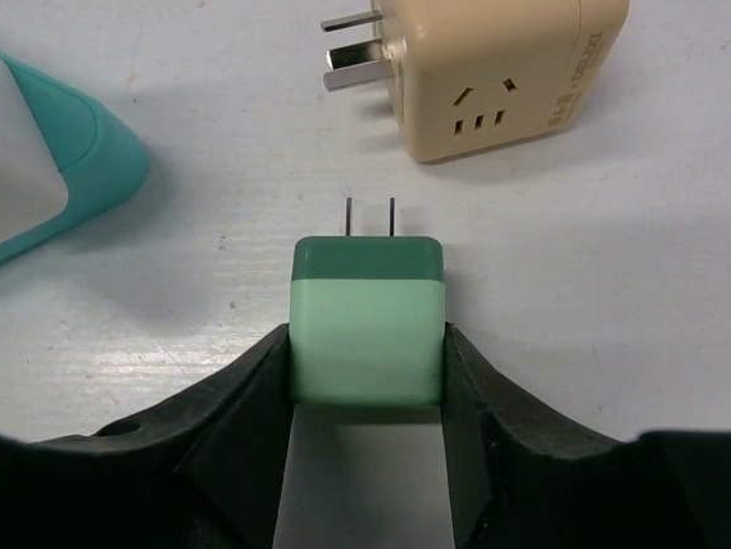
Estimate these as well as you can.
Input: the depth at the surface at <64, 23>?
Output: approximately 8 in
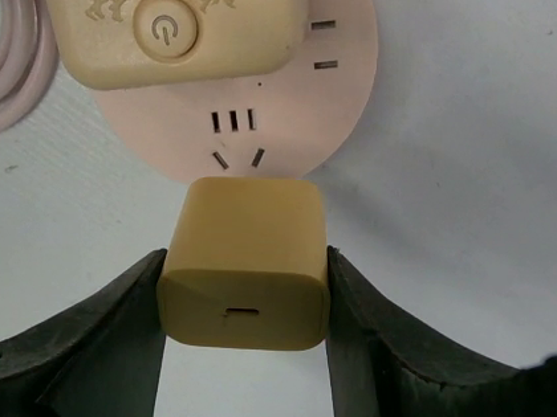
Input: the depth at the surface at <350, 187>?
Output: approximately 9 in
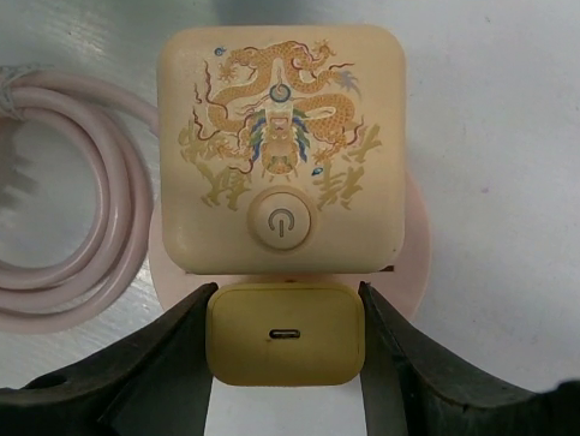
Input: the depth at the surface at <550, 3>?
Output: approximately 7 in
